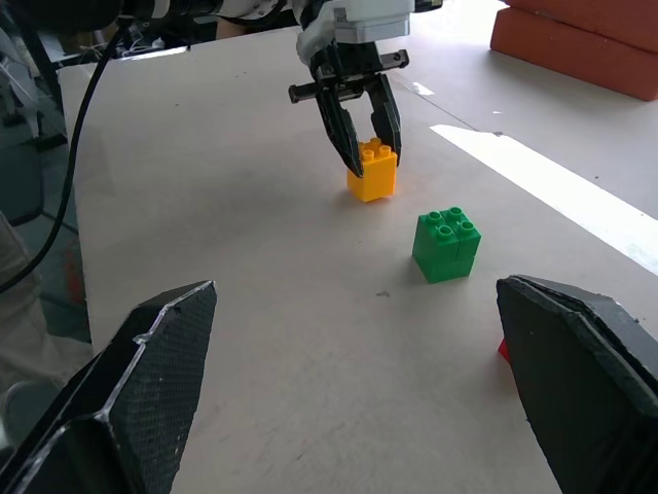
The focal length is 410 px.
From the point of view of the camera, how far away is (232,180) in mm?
362

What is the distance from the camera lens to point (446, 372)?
0.719 feet

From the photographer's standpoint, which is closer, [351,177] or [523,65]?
[351,177]

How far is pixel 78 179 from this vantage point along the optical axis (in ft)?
1.236

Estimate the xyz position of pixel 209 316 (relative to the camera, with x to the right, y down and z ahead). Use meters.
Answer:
(-0.027, 0.016, 0.095)

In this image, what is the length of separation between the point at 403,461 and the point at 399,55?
0.284 m

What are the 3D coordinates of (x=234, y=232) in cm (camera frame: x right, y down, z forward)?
(-6.8, -1.1, 31.1)

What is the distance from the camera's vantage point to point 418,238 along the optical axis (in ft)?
0.899

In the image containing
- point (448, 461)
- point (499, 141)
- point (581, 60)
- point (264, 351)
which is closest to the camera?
point (448, 461)

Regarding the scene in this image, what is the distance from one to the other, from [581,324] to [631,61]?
1.719ft

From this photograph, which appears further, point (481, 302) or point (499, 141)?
point (499, 141)

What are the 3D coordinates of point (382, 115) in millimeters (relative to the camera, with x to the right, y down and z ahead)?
(48, -106, 328)

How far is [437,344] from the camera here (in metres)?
0.232

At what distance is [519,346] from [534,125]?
0.394 m

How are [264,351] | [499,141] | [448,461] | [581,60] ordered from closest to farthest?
[448,461] < [264,351] < [499,141] < [581,60]

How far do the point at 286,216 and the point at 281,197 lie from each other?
0.026 meters

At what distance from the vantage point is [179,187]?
1.176 feet

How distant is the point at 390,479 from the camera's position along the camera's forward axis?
0.182m

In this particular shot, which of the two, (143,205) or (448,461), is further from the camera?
(143,205)

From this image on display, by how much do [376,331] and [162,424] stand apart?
0.599ft

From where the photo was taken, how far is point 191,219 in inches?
12.82

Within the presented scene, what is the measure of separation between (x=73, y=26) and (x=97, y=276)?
16.0 centimetres

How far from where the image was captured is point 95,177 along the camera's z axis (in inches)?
14.88
